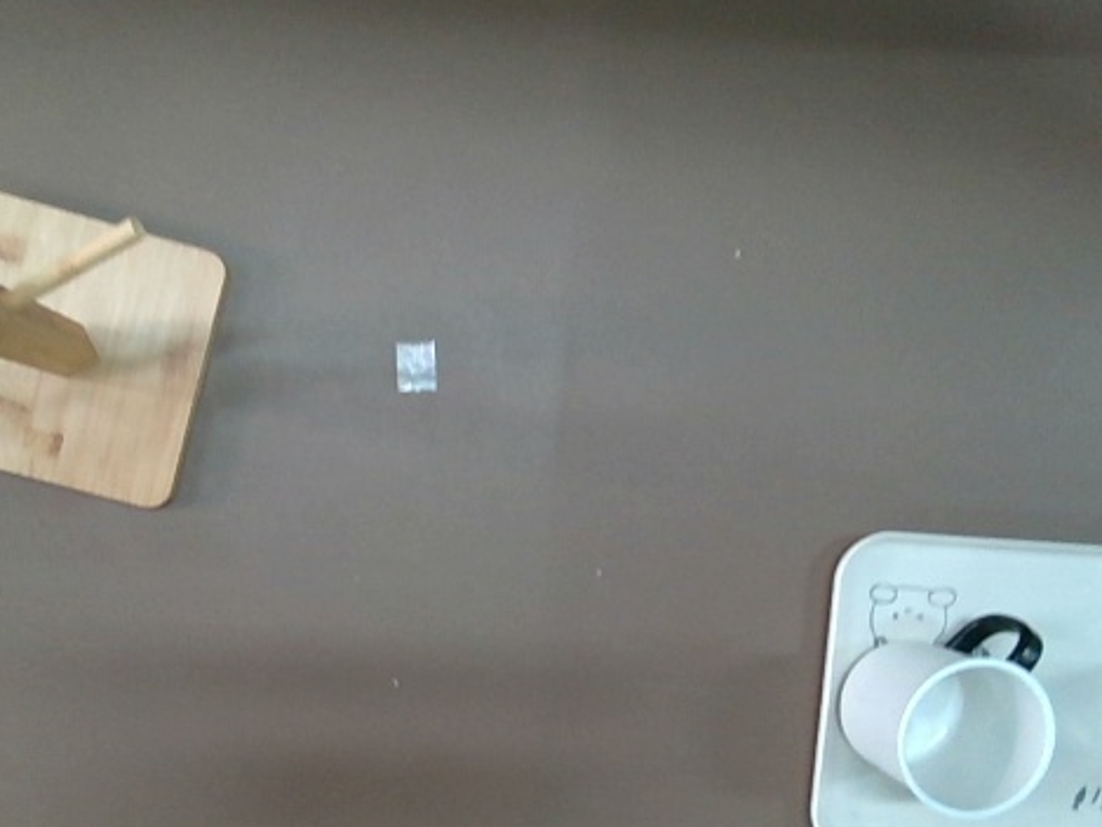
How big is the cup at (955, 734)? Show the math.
Real size: about 10.7 cm
Edge pixels: (930, 644), (979, 815)
Size in pixels = sqrt((979 - 930)^2 + (815 - 644)^2) = 178 px
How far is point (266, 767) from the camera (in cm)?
58.1
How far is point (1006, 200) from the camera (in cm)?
58.1
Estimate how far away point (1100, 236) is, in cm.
58.7
